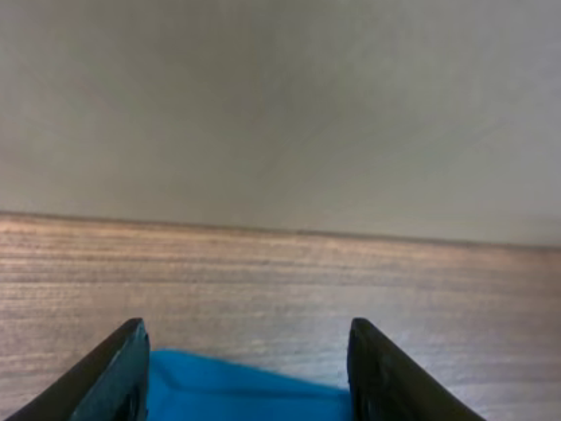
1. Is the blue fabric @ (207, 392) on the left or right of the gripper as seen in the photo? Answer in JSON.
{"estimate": "left"}
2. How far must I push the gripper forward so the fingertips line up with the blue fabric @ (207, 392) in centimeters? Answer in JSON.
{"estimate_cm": 7.1}
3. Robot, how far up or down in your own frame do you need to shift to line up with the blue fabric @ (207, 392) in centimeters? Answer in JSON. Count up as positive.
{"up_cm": -10.6}
